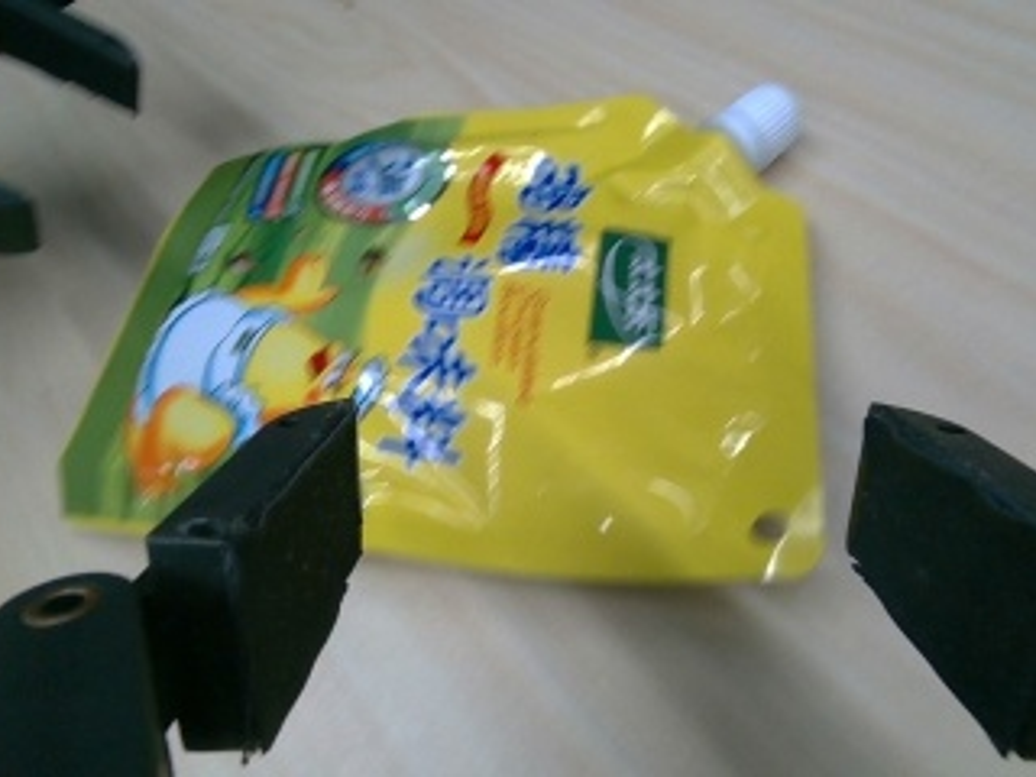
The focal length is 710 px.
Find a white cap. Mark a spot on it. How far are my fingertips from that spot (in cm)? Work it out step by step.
Where the fingertips would meet: at (592, 429), depth ~ 11.2 cm
White cap: at (759, 121), depth ~ 20.6 cm
Forward = object depth - fingertip depth = 20.6 - 11.2 = 9.4 cm
Right of the fingertips ~ 5.7 cm
Down from the fingertips ~ -8.5 cm
Total distance = sqrt(forward**2 + right**2 + down**2) = sqrt(9.4**2 + 5.7**2 + (-8.5)**2) = 13.9 cm
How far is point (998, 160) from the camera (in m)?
0.194
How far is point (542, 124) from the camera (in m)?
0.229
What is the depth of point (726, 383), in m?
0.168
